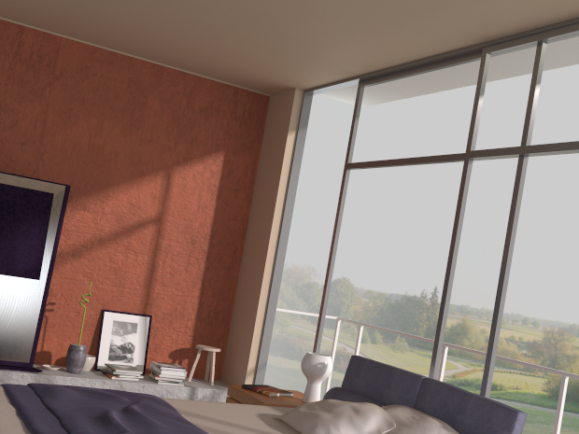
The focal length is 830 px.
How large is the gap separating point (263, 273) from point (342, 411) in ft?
11.2

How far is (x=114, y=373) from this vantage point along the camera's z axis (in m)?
7.26

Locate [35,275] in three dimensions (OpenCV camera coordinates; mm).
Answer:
(-2094, 491, 7022)

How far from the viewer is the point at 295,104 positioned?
7878mm

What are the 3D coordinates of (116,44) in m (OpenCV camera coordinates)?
(-1.51, -1.51, 7.51)

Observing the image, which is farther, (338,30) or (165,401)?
(338,30)

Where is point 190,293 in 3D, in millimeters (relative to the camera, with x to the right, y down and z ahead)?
(-946, 741, 8067)

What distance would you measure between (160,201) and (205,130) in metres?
0.82

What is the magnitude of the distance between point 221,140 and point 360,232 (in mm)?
16810

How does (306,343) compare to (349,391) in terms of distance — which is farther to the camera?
(306,343)

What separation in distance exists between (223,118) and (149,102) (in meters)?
0.73

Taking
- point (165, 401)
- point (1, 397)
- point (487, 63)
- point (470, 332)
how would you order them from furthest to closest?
point (470, 332) → point (487, 63) → point (165, 401) → point (1, 397)

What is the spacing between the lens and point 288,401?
5.58 metres

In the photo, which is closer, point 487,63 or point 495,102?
point 487,63

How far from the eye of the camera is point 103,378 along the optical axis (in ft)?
23.6

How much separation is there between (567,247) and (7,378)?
1939 cm

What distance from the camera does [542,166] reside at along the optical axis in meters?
23.7

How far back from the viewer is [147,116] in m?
7.87

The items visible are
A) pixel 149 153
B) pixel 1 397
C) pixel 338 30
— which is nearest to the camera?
pixel 1 397

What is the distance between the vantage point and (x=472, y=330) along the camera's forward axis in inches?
931

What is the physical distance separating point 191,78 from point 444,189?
17134 millimetres

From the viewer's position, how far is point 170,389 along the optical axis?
7.38 meters

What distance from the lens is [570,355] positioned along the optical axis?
75.2ft
